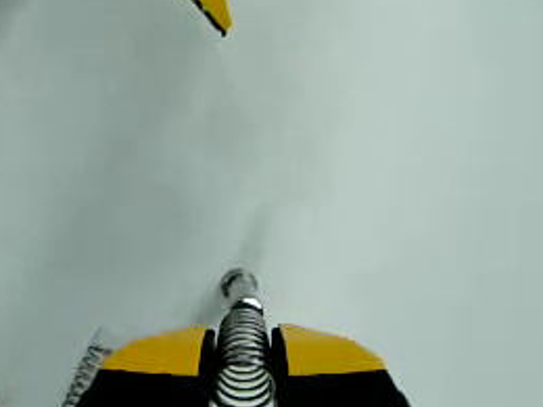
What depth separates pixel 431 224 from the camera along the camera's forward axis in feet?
0.74

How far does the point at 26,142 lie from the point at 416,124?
20.6 cm

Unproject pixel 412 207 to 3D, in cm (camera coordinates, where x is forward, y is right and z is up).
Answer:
(22.5, 7.4, -0.4)

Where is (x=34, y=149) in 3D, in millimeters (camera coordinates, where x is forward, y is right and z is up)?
(199, -120, 24)

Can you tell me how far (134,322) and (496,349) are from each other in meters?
0.20

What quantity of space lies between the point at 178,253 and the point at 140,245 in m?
0.02

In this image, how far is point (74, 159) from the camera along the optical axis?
7.95 inches

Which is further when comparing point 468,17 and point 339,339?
point 468,17

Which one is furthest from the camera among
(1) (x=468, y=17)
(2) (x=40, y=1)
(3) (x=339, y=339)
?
(1) (x=468, y=17)

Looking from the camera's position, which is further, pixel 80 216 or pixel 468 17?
pixel 468 17

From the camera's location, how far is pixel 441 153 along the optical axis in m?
0.23

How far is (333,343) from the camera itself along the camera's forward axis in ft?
0.33

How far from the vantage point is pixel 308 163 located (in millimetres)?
218

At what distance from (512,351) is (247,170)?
0.20 m

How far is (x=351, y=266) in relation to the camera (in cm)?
22.0

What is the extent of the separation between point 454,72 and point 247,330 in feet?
0.62

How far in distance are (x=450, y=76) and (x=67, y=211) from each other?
0.716ft

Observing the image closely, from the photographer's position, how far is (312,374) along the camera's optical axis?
88 millimetres

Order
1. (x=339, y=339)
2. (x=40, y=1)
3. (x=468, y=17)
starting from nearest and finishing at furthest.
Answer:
(x=339, y=339), (x=40, y=1), (x=468, y=17)

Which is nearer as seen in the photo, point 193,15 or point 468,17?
point 193,15

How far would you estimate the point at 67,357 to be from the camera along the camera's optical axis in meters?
0.20

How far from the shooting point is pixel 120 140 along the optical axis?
0.20 meters

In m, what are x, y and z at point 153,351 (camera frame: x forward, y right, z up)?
(0.092, -0.025, -0.034)
